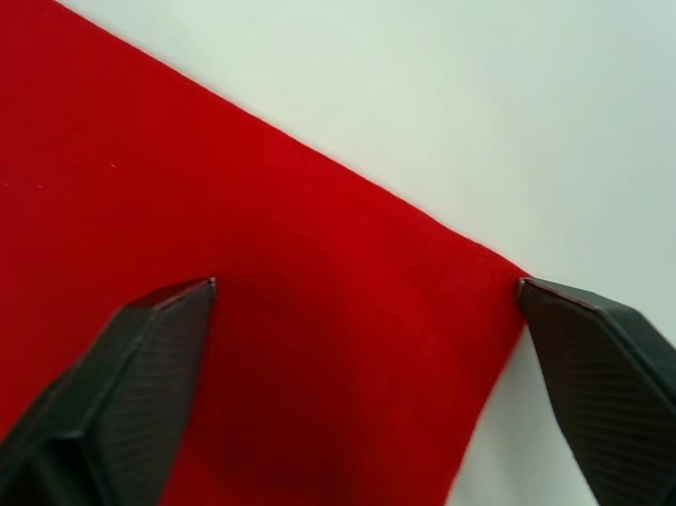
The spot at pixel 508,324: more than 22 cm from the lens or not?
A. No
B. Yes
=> A
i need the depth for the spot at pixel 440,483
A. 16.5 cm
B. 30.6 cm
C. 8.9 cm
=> C
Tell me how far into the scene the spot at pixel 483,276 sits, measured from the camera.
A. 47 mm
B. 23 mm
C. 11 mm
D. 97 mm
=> D
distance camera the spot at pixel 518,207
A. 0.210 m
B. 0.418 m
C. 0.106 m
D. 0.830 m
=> C
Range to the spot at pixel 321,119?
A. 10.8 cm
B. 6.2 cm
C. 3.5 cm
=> A
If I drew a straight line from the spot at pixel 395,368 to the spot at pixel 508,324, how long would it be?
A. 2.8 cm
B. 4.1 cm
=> A
